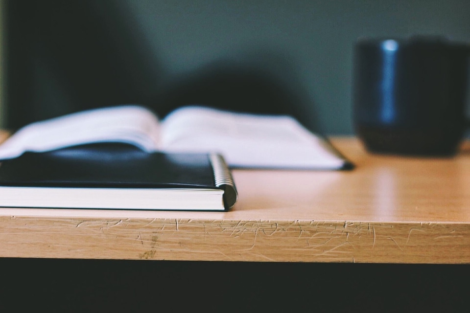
(1) How much distance separates the camera from the book spine located at (x=223, y=179)?
Solution: 439 millimetres
(2) Next: overall length of the coffee mug base.
Solution: 83 millimetres
(3) How much distance separates the camera from the book page located at (x=247, y=138)?
Solution: 583 millimetres
(4) How far does the book page located at (x=247, y=138) sit from the book spine located at (x=223, y=179)?
Solution: 148 millimetres
